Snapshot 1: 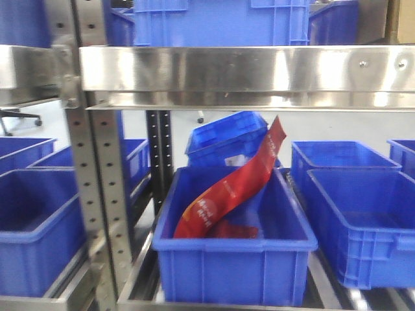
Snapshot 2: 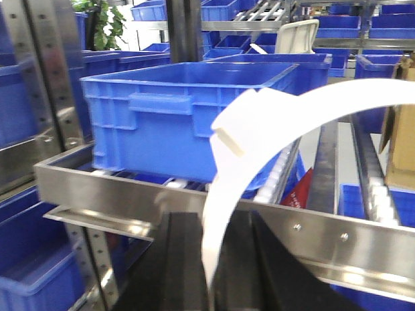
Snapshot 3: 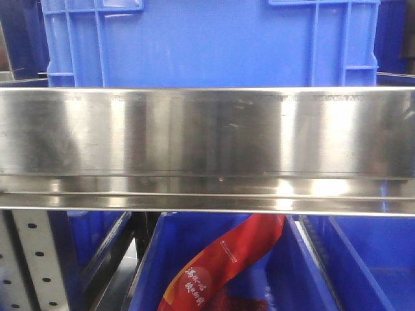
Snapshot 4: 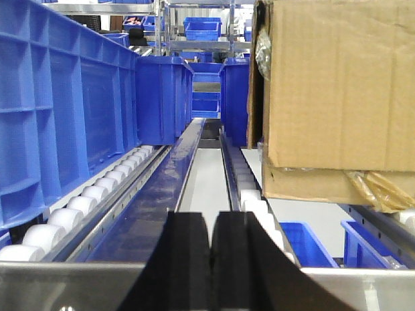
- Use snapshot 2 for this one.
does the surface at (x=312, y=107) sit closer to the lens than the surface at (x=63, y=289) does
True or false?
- true
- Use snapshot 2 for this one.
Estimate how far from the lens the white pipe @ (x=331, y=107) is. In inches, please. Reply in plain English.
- The white pipe @ (x=331, y=107) sits 3.8 inches from the camera.
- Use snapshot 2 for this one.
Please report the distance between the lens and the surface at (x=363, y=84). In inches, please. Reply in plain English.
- The camera is separated from the surface at (x=363, y=84) by 3.9 inches.
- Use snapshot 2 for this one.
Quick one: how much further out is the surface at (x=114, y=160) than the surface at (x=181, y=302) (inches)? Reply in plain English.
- The distance from the camera to the surface at (x=114, y=160) exceeds that to the surface at (x=181, y=302) by 20.3 inches.
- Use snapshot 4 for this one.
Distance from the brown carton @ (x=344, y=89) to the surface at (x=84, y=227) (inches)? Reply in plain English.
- The segment joining the surface at (x=84, y=227) and the brown carton @ (x=344, y=89) has a length of 11.3 inches.
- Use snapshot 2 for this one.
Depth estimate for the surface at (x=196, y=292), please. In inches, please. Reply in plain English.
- The range from the camera to the surface at (x=196, y=292) is 3.0 inches.
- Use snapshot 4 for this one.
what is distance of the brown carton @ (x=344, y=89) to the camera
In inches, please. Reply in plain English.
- The distance between the lens and the brown carton @ (x=344, y=89) is 12.8 inches.
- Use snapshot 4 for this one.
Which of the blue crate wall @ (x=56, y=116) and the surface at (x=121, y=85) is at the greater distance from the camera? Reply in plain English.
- Of the blue crate wall @ (x=56, y=116) and the surface at (x=121, y=85), the one farther from the camera is the surface at (x=121, y=85).
